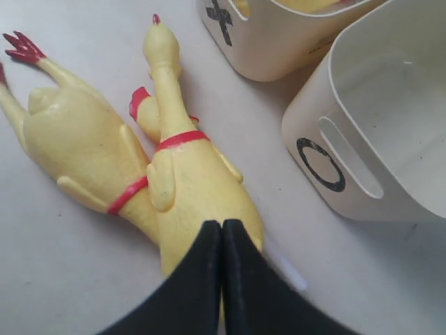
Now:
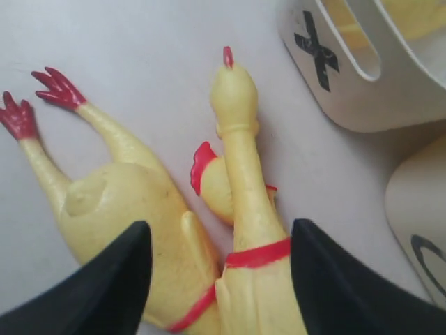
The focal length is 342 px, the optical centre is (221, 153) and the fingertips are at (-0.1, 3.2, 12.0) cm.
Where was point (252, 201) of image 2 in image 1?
[172, 107]
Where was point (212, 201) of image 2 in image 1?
[146, 125]
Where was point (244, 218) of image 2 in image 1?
[166, 120]
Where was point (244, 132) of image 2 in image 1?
[167, 67]
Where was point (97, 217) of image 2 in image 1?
[52, 112]
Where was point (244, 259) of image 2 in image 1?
[165, 145]
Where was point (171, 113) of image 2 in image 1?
[114, 67]
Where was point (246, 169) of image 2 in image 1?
[169, 90]
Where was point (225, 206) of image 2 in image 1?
[156, 125]
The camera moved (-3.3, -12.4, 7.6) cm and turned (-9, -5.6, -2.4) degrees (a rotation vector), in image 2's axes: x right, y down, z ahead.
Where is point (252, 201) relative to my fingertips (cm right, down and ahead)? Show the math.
Match in image 1: (172, 107)
Lens distortion: small
With the camera's turn undone = (172, 107) rotated by (9, 5.6, 2.4) degrees = (208, 50)
Shift in y = 50 - 201 = -151 px
Pixels from centre = 50 - 153 = -103 px
Depth = (focal length * move down - pixels from centre * move ahead) / shift = (342 * (-12.4) - (-103) * 7.6) / (-151) = (-4240.8 - (-782.8)) / (-151) = -3458 / (-151) = 22.9 cm
Right of the camera = (x - centre x) * depth / focal length = (252 - 221) * 22.9 / 342 = 2.1 cm
Down from the camera = (y - centre y) * depth / focal length = (201 - 153) * 22.9 / 342 = 3.2 cm
From the fingertips = (right, down, depth) - fingertips = (2.1, 3.2, 22.9) - (-0.1, 3.2, 12.0) = (2.2, 0.0, 10.9) cm
Is that point where the fingertips would close? no
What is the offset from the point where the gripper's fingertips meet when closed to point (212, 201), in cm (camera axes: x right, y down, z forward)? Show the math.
Match in image 1: (146, 125)
Lens distortion: small
With the camera's turn undone = (146, 125) rotated by (9, 5.6, 2.4) degrees = (181, 68)
Shift in y = 68 - 201 = -133 px
Pixels from centre = 68 - 153 = -85 px
Depth = (focal length * move down - pixels from centre * move ahead) / shift = (342 * (-12.4) - (-85) * 7.6) / (-133) = (-4240.8 - (-646)) / (-133) = -3594.8 / (-133) = 27.0 cm
Right of the camera = (x - centre x) * depth / focal length = (212 - 221) * 27.0 / 342 = -0.7 cm
Down from the camera = (y - centre y) * depth / focal length = (201 - 153) * 27.0 / 342 = 3.8 cm
From the fingertips = (right, down, depth) - fingertips = (-0.7, 3.8, 27.0) - (-0.1, 3.2, 12.0) = (-0.6, 0.6, 15.0) cm
Is that point where the fingertips would close? no
